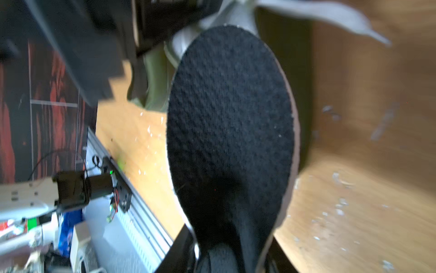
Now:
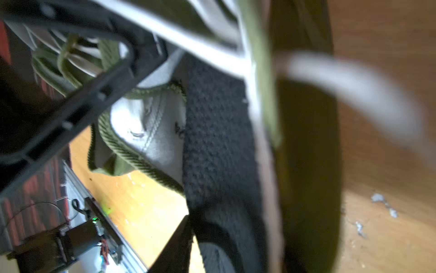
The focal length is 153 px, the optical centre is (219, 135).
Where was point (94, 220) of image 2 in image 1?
[110, 173]
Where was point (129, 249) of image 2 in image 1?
[138, 197]
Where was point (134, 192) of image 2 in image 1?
[150, 143]
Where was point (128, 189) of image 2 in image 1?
[145, 142]
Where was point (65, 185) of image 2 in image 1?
[86, 148]
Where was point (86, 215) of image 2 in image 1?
[103, 170]
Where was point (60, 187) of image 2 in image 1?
[81, 149]
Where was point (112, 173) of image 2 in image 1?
[144, 105]
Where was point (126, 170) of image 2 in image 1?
[154, 105]
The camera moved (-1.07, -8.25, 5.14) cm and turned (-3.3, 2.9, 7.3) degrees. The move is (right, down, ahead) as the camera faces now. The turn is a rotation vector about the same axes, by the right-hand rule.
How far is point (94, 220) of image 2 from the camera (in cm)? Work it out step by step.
Match in image 1: (110, 173)
Lens distortion: small, but non-square pixels can throw off triangulation
Depth ≈ 38.8 cm
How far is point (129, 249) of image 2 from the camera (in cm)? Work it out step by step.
Match in image 1: (138, 197)
Lens distortion: small, but non-square pixels can throw off triangulation
Depth ≈ 33.9 cm
